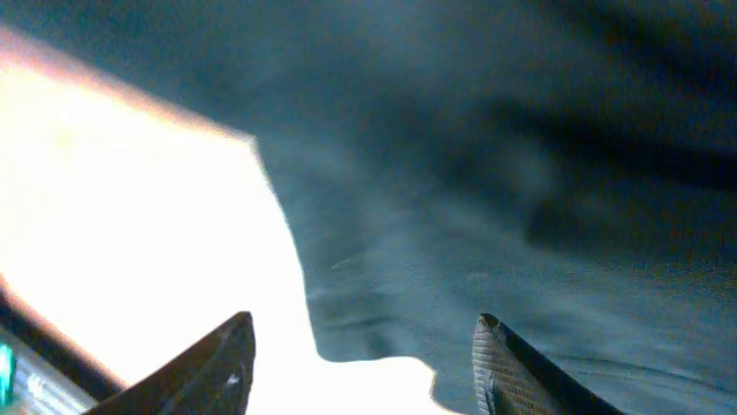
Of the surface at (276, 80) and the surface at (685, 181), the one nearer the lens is the surface at (685, 181).
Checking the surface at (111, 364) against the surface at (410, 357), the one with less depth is the surface at (410, 357).
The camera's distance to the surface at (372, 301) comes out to 7 inches.
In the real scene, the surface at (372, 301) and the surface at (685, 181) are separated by 5 inches, point to point.
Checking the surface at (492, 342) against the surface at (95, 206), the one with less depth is the surface at (492, 342).
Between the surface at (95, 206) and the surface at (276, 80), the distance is 6 inches.
